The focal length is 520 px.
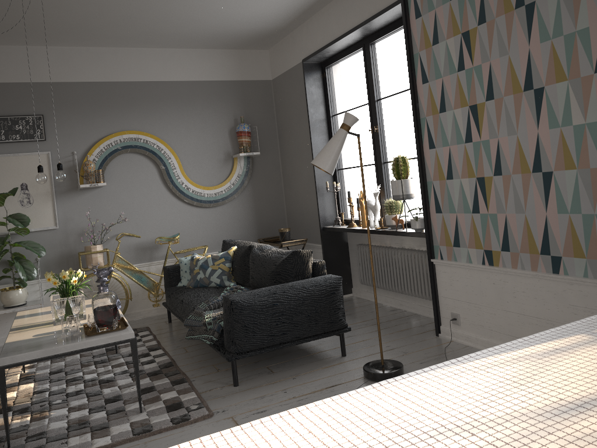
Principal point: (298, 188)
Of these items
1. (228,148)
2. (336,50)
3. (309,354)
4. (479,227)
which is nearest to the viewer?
(479,227)

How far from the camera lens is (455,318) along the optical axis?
380 centimetres

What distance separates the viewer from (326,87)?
5.62m

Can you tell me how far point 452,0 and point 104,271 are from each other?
2.90 metres

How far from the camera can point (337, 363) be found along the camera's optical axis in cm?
361

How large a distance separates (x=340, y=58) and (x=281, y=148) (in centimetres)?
154

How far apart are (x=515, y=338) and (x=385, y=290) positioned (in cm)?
190

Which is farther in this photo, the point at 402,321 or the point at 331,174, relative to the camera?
the point at 402,321

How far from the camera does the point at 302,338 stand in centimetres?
357

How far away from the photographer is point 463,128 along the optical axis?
3567mm

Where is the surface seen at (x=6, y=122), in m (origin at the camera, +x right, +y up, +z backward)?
(-2.94, 0.66, -5.20)

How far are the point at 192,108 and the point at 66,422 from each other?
12.4 feet

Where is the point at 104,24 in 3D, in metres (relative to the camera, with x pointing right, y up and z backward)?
(-1.86, 1.57, -4.95)

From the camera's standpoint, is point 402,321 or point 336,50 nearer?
point 402,321

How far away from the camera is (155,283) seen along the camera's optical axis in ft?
18.1

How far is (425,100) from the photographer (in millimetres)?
3895

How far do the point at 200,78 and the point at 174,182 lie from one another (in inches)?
50.2

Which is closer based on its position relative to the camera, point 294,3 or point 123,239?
point 294,3

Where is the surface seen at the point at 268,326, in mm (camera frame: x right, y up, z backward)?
(-198, -908, -3404)

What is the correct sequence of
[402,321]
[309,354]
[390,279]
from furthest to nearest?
[390,279]
[402,321]
[309,354]

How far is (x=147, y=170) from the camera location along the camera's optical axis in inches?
228

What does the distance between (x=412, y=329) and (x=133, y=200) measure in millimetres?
3300

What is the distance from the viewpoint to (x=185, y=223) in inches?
234
